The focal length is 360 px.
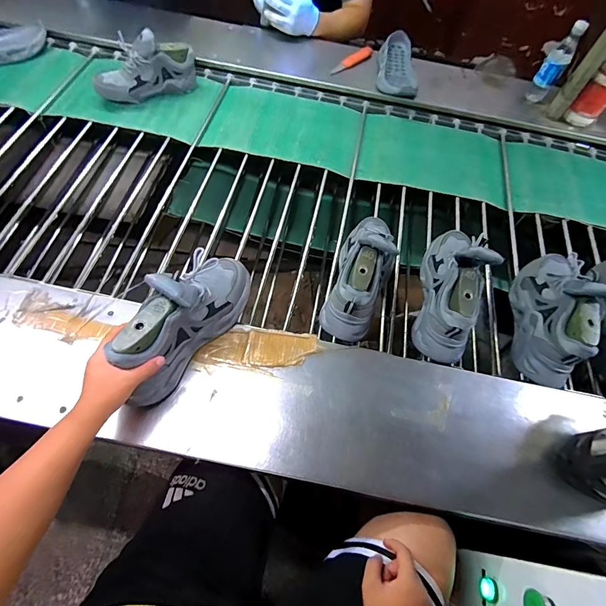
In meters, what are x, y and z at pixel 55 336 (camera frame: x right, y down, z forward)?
(-0.435, 0.060, 0.640)

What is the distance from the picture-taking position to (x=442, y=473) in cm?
58.4

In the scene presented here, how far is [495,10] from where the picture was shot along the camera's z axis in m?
2.00

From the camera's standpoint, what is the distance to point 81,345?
2.102 ft

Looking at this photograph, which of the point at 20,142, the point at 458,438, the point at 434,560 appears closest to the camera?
the point at 434,560

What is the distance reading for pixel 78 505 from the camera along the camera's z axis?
1130 millimetres

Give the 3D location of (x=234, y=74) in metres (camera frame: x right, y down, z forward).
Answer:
(-0.208, -0.692, 1.102)

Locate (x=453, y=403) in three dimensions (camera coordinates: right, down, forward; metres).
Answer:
(0.265, 0.177, 0.641)

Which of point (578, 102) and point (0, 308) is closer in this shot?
point (0, 308)

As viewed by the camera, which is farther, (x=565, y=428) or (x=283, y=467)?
(x=565, y=428)

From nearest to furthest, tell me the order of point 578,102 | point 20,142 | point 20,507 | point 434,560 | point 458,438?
point 20,507 → point 434,560 → point 458,438 → point 20,142 → point 578,102

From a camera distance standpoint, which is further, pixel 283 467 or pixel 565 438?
pixel 565 438

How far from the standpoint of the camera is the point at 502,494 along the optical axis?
57.8 cm

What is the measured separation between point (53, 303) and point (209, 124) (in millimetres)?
617

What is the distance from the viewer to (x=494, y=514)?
21.99 inches

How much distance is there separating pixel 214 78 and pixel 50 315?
83.6 centimetres

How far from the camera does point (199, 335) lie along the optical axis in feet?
2.01

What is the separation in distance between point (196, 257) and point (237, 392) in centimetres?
23.9

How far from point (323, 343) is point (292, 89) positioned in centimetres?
83.3

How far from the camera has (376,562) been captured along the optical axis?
49.6 cm

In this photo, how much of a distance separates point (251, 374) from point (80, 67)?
1.05 meters

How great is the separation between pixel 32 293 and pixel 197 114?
63.3 cm

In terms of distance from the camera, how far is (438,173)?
96.4cm
